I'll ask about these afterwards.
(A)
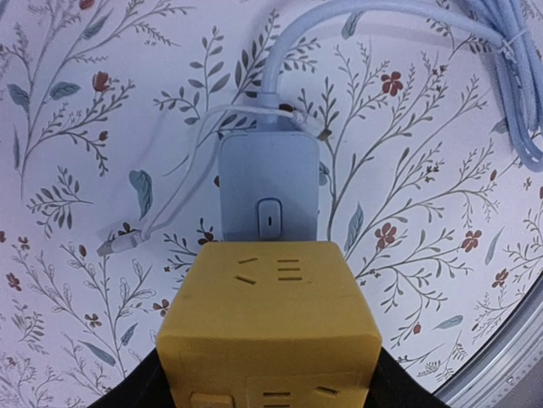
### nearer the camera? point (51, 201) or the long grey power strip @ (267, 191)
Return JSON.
{"estimate": "long grey power strip @ (267, 191)"}

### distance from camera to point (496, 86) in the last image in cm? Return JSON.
{"estimate_cm": 14.2}

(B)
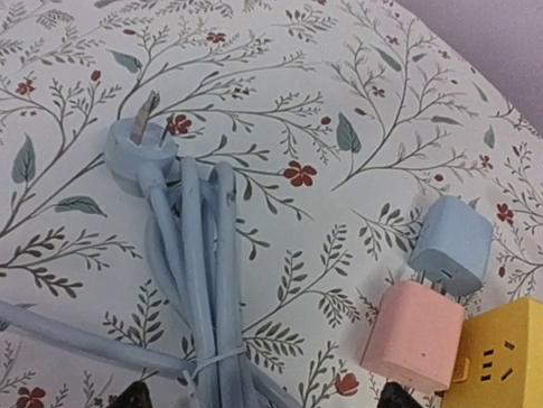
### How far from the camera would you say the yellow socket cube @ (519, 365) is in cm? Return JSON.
{"estimate_cm": 13.0}

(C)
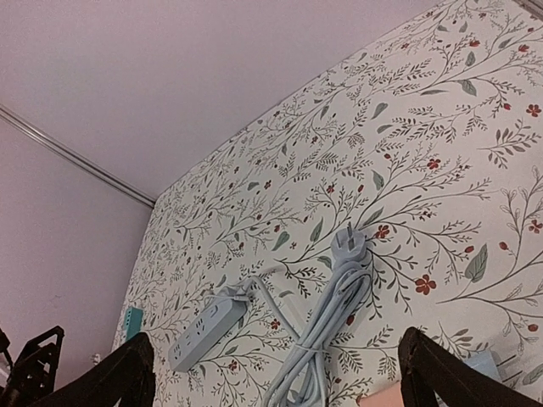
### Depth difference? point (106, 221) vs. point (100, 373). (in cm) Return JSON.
{"estimate_cm": 80.7}

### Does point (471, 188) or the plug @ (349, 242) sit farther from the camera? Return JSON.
{"estimate": "plug @ (349, 242)"}

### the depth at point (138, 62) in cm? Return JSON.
{"estimate_cm": 54.5}

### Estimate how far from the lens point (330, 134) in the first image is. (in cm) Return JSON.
{"estimate_cm": 14.7}

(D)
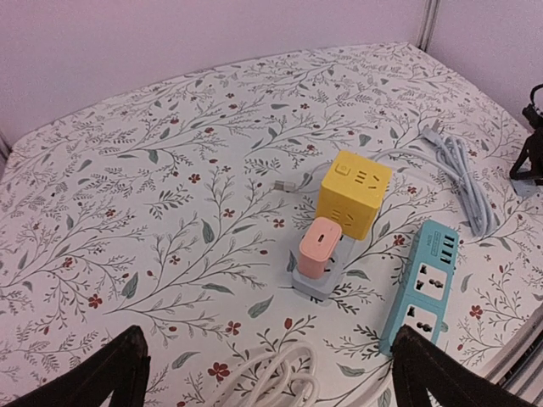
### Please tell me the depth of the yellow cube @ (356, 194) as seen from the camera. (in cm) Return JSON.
{"estimate_cm": 25.7}

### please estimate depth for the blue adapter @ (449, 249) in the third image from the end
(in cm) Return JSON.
{"estimate_cm": 18.5}

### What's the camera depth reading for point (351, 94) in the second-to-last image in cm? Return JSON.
{"estimate_cm": 43.4}

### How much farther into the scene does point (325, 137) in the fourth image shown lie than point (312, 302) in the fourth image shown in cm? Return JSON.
{"estimate_cm": 15.6}

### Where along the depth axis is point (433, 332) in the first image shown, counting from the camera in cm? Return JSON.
{"estimate_cm": 19.3}

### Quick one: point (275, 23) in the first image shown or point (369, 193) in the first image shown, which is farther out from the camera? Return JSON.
{"estimate": "point (369, 193) in the first image shown"}

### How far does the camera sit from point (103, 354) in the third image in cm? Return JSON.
{"estimate_cm": 69.7}

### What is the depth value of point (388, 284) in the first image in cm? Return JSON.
{"estimate_cm": 17.6}

